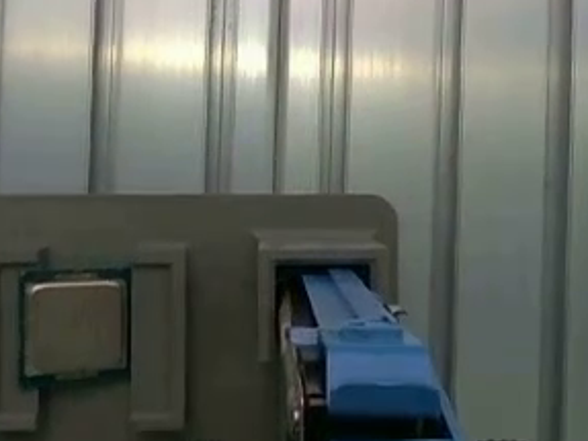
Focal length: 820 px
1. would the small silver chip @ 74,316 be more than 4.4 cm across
no
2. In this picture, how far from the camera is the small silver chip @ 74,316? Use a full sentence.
The camera sees the small silver chip @ 74,316 at a depth of 26.2 cm.
